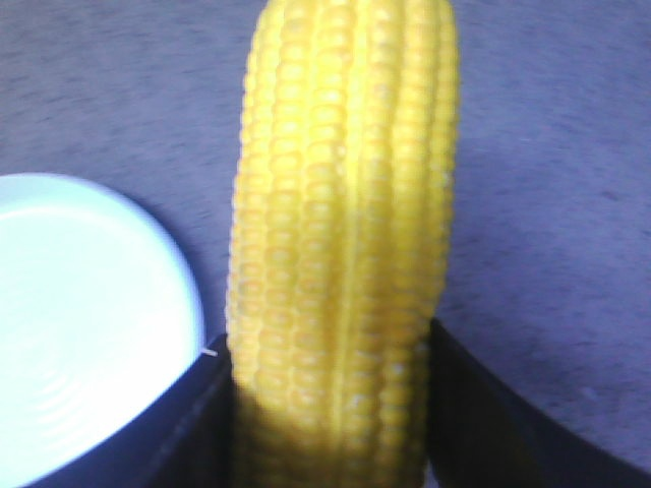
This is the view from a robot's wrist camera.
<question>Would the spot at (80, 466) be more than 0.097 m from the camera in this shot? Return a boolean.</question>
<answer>False</answer>
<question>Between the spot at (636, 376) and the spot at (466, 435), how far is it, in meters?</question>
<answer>0.24</answer>
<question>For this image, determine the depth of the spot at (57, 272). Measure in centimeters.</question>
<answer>27</answer>
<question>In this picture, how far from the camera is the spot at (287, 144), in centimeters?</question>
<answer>9</answer>
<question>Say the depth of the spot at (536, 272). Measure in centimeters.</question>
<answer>27</answer>
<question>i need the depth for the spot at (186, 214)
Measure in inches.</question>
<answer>11</answer>
